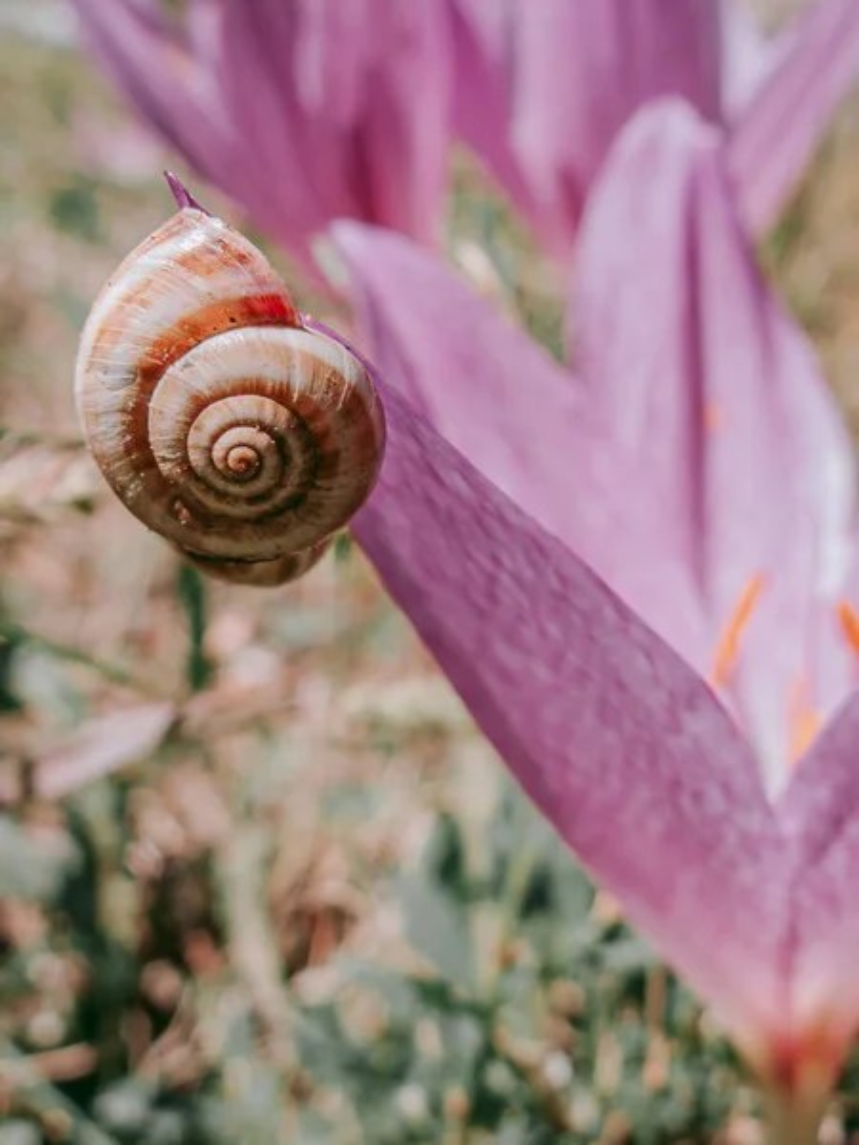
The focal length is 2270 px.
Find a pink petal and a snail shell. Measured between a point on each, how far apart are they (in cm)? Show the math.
Pink petal: at (590, 718), depth ~ 11.5 cm
Snail shell: at (224, 403), depth ~ 10.4 cm
Difference in the image plane ~ 2.3 cm
Depth difference = 11.5 - 10.4 = 1.1 cm
Distance = sqrt(difference in the image plane**2 + depth difference**2) = sqrt(2.3**2 + 1.1**2) = 2.5 cm
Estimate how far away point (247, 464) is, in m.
0.103
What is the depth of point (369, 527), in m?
0.114
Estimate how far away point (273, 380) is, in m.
0.103
